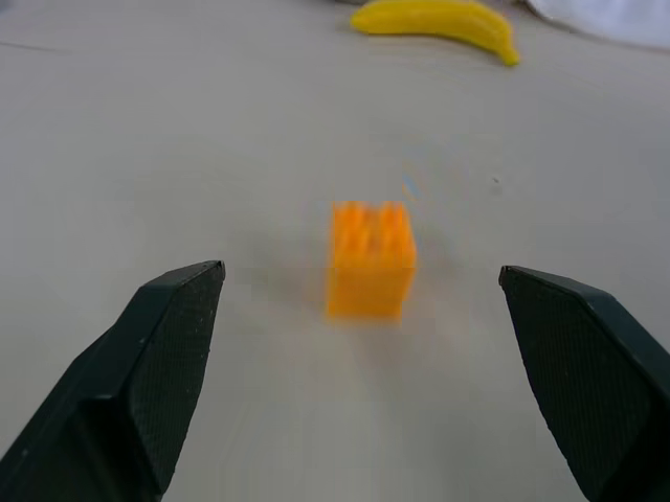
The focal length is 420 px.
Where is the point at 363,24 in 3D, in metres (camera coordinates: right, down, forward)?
(0.028, -0.223, 0.400)

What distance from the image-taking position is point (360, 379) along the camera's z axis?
0.463ft

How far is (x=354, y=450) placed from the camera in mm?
122

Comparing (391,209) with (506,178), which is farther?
(506,178)

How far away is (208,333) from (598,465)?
0.076 meters

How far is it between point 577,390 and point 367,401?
0.075 meters

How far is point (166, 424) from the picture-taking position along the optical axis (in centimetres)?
6.7

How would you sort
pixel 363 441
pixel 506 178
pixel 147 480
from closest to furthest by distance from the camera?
1. pixel 147 480
2. pixel 363 441
3. pixel 506 178

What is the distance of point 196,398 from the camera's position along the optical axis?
0.080 metres

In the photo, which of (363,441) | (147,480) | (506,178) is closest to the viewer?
(147,480)

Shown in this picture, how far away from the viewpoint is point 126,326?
0.214ft

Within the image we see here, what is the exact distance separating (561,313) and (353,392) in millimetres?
79

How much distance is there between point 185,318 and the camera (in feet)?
0.250

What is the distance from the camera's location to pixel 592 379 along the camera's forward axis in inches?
2.69

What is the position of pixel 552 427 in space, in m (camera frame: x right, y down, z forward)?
(0.041, 0.033, 0.077)

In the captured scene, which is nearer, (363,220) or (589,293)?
(589,293)

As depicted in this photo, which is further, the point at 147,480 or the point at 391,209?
the point at 391,209

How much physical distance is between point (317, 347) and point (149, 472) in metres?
0.089

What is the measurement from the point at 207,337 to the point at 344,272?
65mm

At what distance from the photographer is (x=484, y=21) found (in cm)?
38.8

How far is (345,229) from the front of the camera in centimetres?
15.5

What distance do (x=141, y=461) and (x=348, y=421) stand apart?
7.8 cm

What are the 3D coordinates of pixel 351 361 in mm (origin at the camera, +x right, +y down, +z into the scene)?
(6, 38, 146)
